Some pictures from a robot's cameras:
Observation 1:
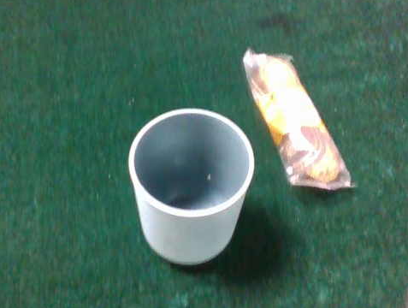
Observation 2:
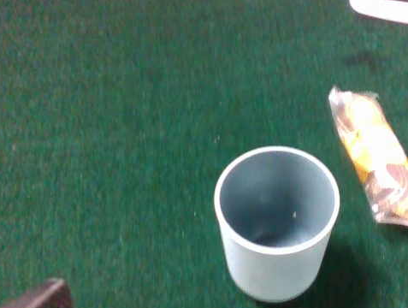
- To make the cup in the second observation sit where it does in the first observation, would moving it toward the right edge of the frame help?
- no
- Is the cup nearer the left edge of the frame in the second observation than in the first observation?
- no
